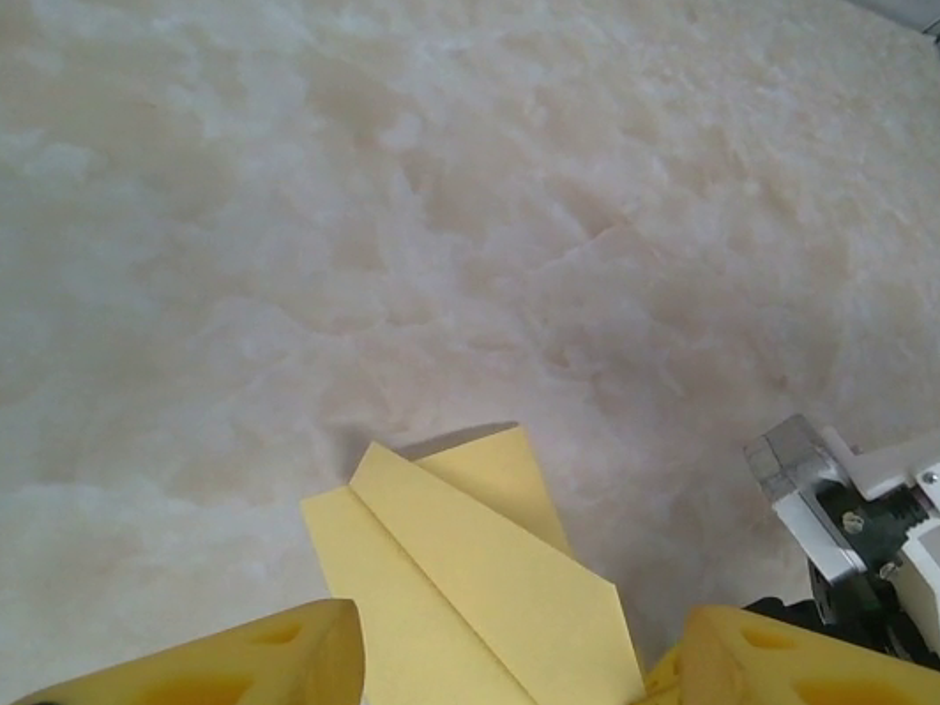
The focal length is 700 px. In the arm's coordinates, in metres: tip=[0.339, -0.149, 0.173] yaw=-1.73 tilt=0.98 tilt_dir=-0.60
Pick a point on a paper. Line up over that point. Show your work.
Paper: at (502, 670)
Spot straight below the gripper: (253, 656)
Error right in the image ~ 0.088 m
Error up in the image ~ -0.003 m
Image right, in the arm's axes = (cos(yaw), sin(yaw)) = (cos(-1.73), sin(-1.73)) = (-0.159, -0.987)
Image up, in the arm's axes = (-sin(yaw), cos(yaw)) = (0.987, -0.159)
Move = error right * image right + error up * image up = 0.088 * (-0.159, -0.987) + (-0.003) * (0.987, -0.159) = (-0.017, -0.086) m
Goal = tip + move = (0.339, -0.149) + (-0.017, -0.086) = (0.322, -0.235) m
Length of the move = sqrt((-0.017)**2 + (-0.086)**2) = 0.088 m
Already lined up (within 0.02 m)? 0.088 >= 0.02, so no
